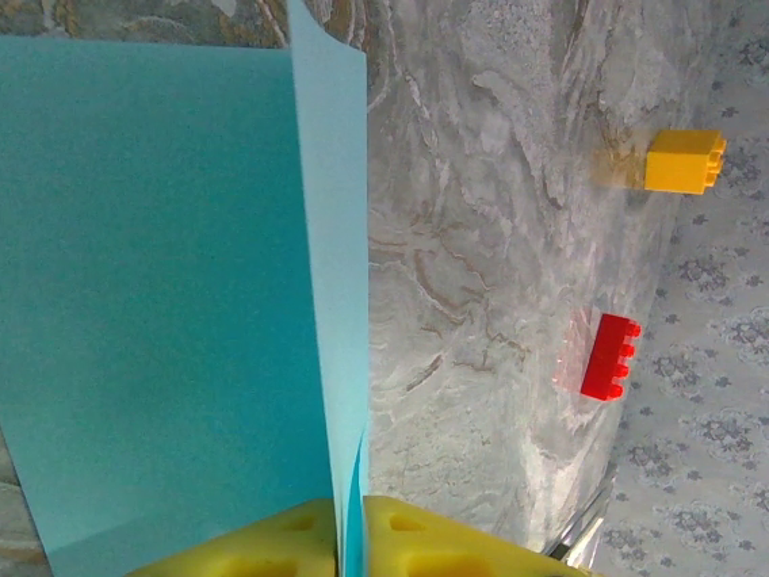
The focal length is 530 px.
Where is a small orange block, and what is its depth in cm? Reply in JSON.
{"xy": [683, 163], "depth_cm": 36.8}
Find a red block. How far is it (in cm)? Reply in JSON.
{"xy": [616, 331], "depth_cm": 39.0}
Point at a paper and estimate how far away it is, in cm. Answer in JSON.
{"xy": [123, 195], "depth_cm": 9.1}
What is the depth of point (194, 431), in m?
0.112
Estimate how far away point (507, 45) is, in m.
0.186
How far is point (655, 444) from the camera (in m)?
0.633
